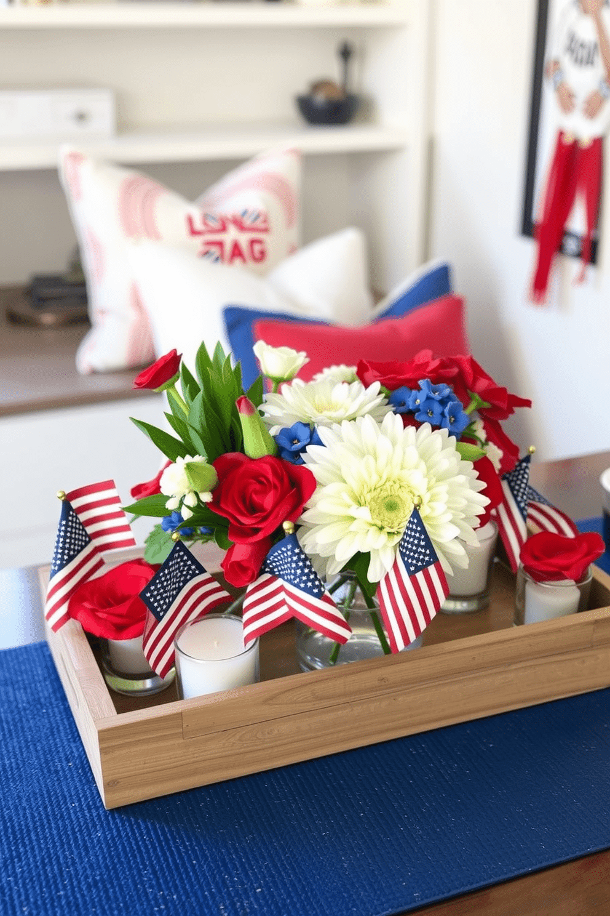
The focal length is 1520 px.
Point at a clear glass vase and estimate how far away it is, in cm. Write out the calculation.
Position in the image: (358, 623)
Edges: (301, 667), (377, 602)
Apparent span = √((377 - 301)² + (667 - 602)²) = 100 px
Real span ≈ 9.9 cm
Depth = focal length · real span / apparent span = 1520 · 9.9 / 100 = 150.5 cm
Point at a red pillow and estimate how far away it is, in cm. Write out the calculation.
Position in the image: (373, 338)
Edges: (256, 340), (463, 329)
Apparent span = √((463 - 256)² + (340 - 329)²) = 207 px
Real span ≈ 29.4 cm
Depth = focal length · real span / apparent span = 1520 · 29.4 / 207 = 215.9 cm
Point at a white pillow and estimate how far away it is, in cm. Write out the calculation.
Position in the image: (171, 220)
Edges: (87, 277), (299, 174)
Apparent span = √((299 - 87)² + (277 - 174)²) = 236 px
Real span ≈ 39.0 cm
Depth = focal length · real span / apparent span = 1520 · 39.0 / 236 = 251.2 cm
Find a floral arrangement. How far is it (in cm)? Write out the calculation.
Position in the image: (326, 460)
Edges: (131, 490), (516, 454)
Apparent span = √((516 - 131)² + (490 - 454)²) = 387 px
Real span ≈ 36.0 cm
Depth = focal length · real span / apparent span = 1520 · 36.0 / 387 = 141.4 cm
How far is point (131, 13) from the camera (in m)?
2.519
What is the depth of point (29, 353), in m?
2.572
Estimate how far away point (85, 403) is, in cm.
240.0
